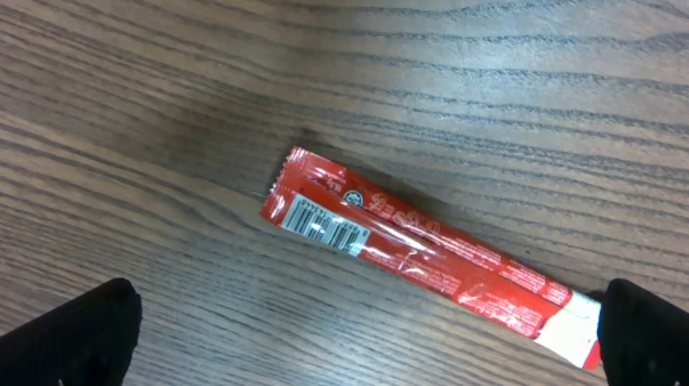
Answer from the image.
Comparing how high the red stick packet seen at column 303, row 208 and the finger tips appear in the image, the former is higher.
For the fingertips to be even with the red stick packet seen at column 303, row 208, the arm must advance 0.071 meters.
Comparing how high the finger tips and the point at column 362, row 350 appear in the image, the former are higher.
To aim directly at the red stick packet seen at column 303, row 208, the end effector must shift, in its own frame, down.
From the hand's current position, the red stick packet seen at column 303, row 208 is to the left.
